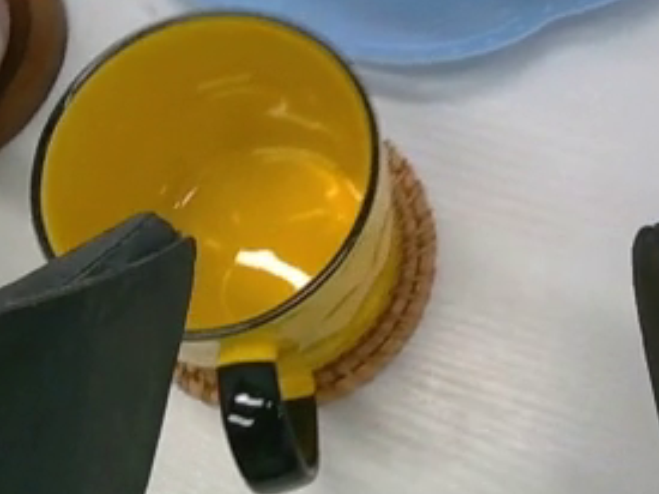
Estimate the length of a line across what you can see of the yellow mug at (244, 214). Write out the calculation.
Real size ≈ 10.6 cm
Edges: (104, 53), (355, 340)
Apparent size = sqrt((355 - 104)^2 + (340 - 53)^2) = 381 px
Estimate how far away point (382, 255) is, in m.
0.25
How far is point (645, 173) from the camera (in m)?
0.32
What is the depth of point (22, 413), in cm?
8.9
